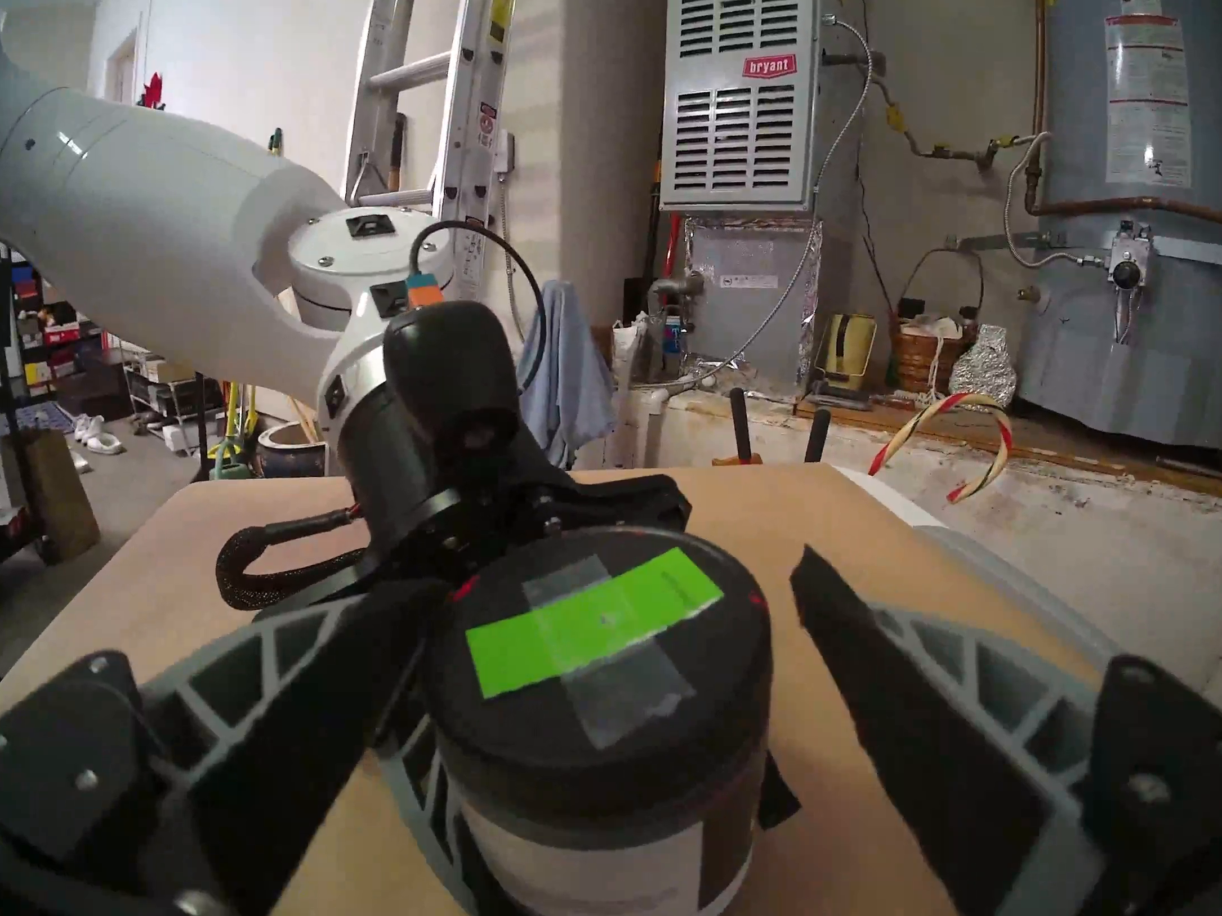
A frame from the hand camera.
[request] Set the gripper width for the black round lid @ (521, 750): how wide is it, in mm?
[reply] 60 millimetres, roughly.
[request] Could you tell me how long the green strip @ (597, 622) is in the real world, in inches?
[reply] Looks like 1.8 inches.
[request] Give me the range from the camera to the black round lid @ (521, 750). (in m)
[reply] Somewhere near 0.079 metres.
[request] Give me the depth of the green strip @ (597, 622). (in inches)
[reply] That's 3.9 inches.
